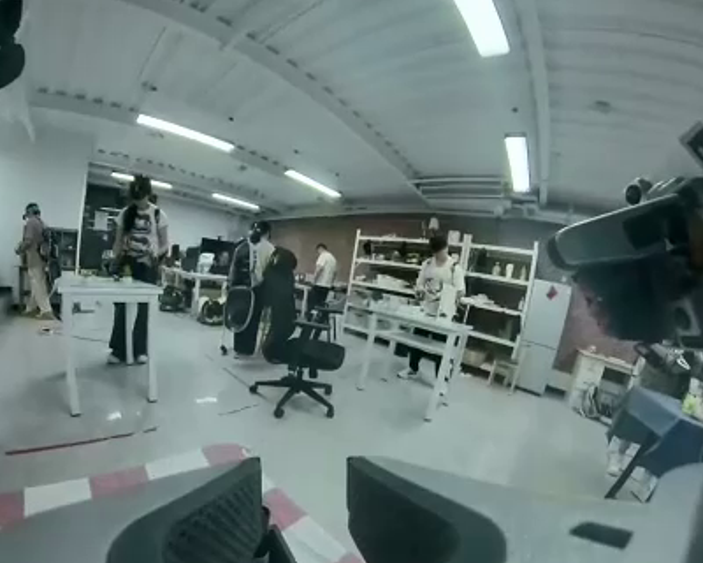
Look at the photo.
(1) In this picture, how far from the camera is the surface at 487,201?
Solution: I'd say 400 cm.
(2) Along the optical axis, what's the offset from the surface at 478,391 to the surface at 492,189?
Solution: by 89 cm
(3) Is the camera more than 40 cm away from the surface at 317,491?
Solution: Yes
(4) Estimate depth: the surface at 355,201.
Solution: Close to 547 cm.
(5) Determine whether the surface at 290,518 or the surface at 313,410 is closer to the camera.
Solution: Closer: the surface at 290,518
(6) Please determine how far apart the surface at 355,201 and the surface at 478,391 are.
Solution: That's roughly 410 cm.
